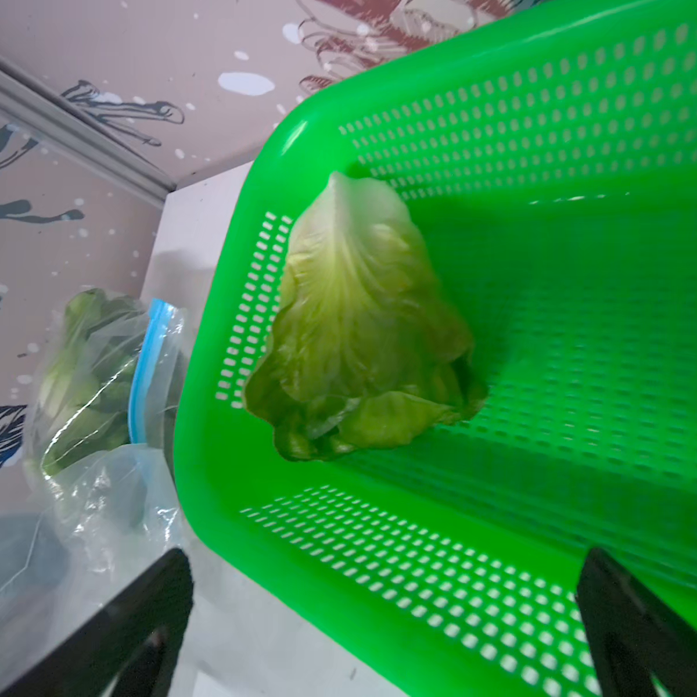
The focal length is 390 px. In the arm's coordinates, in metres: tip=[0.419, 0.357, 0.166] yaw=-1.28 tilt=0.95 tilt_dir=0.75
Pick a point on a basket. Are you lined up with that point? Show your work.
Basket: pixel (667, 180)
Where the gripper would land if lowered vertically: (527, 531)
Offset right in the image ≈ 0.096 m
Offset up in the image ≈ 0.168 m
Image right, in the arm's axes = (cos(yaw), sin(yaw)) = (cos(-1.28), sin(-1.28)) = (0.287, -0.958)
Image up, in the arm's axes = (-sin(yaw), cos(yaw)) = (0.958, 0.287)
Move = offset right × image right + offset up × image up = 0.096 × (0.287, -0.958) + 0.168 × (0.958, 0.287) = (0.188, -0.044) m
Goal = tip + move = (0.419, 0.357) + (0.188, -0.044) = (0.607, 0.313) m
Length of the move = √(0.188² + (-0.044)²) = 0.193 m
Lined up (within 0.02 m)? 0.193 ≥ 0.02, so no
